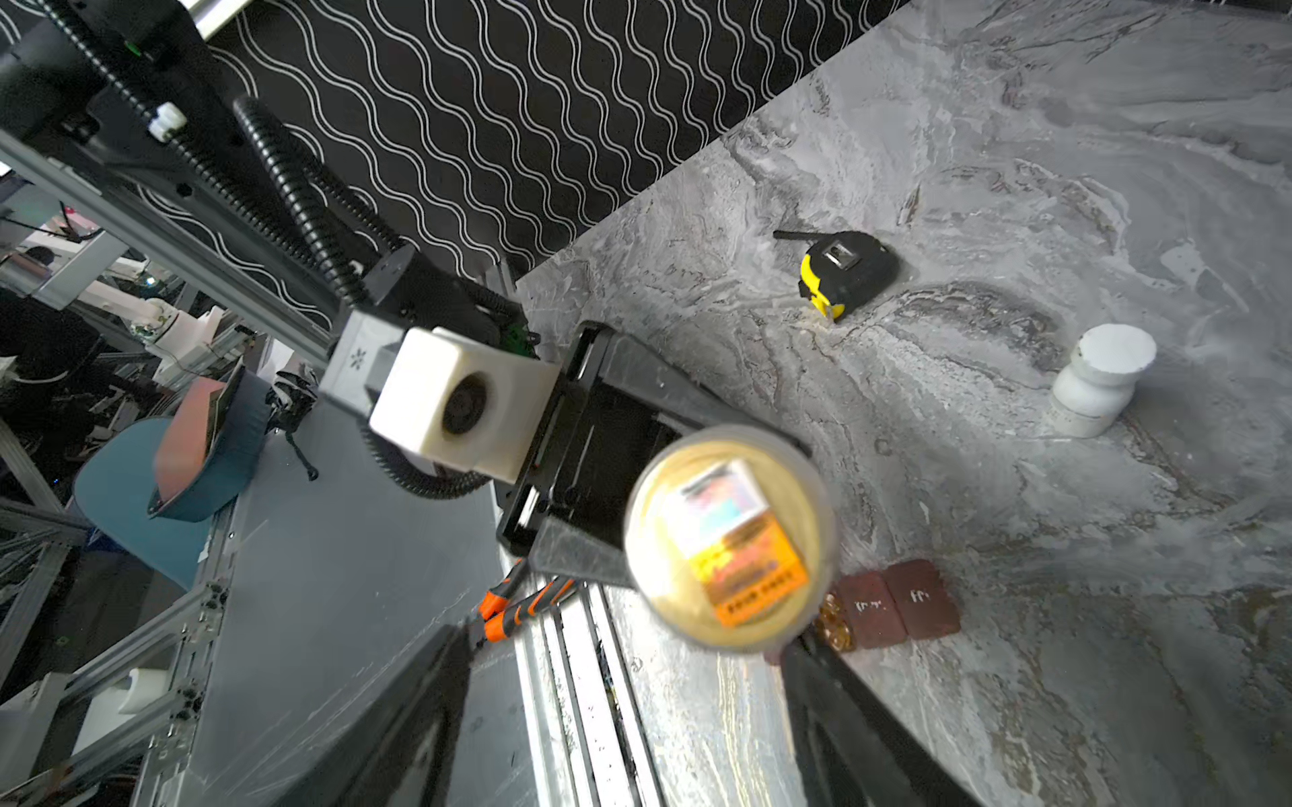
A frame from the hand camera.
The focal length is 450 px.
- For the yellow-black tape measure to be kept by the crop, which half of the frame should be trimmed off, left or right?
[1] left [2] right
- [1]
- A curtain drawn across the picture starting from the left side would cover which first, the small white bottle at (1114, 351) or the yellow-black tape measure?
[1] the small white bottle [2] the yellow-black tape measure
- [2]
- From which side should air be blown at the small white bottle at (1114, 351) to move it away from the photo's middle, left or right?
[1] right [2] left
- [2]
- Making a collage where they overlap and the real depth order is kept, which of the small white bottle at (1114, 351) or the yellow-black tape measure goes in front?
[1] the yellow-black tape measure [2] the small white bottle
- [2]
